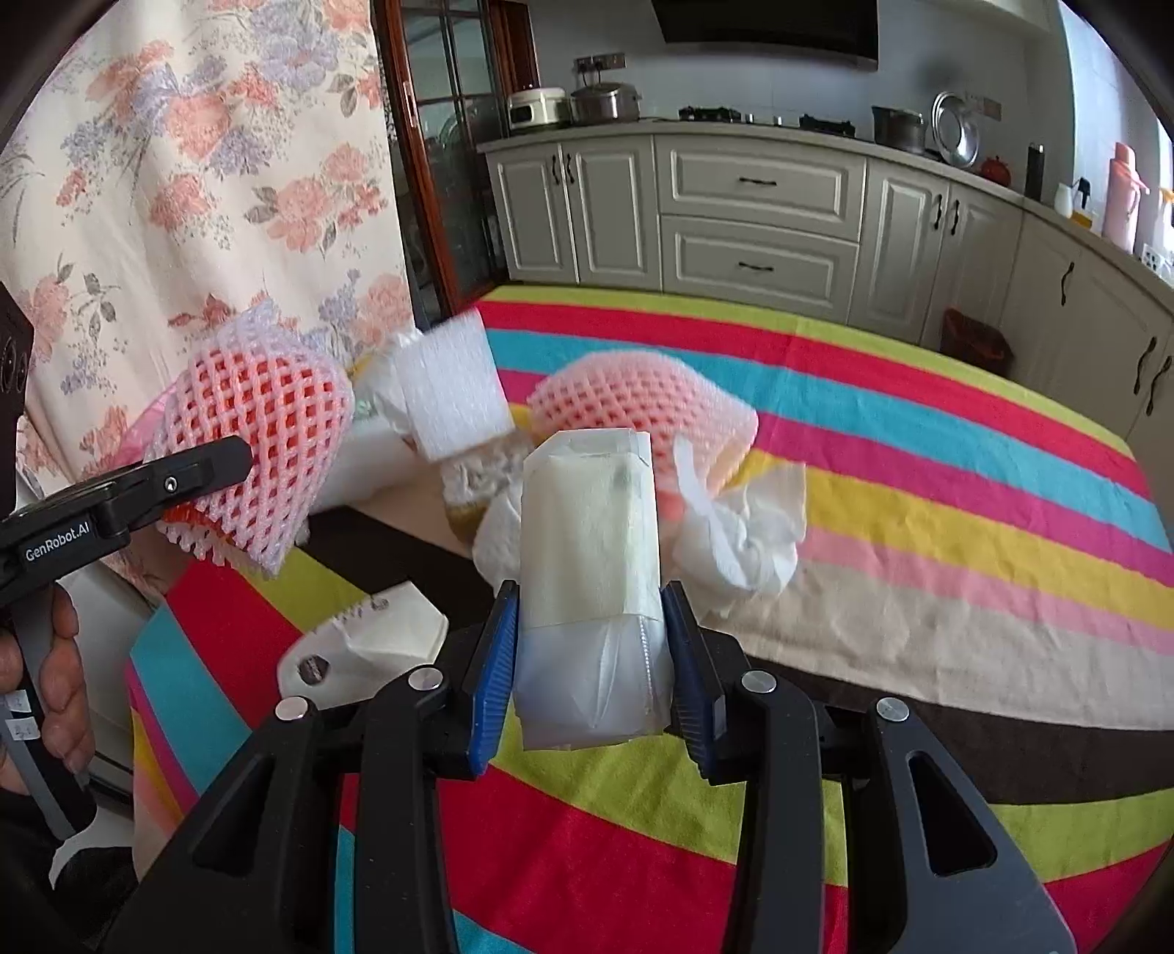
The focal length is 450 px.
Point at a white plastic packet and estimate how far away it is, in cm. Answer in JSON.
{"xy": [588, 580], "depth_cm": 10.9}
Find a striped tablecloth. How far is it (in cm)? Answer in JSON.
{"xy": [918, 529], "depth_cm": 21.0}
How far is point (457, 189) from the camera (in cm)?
176.0
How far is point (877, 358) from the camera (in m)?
0.335
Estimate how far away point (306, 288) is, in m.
0.506
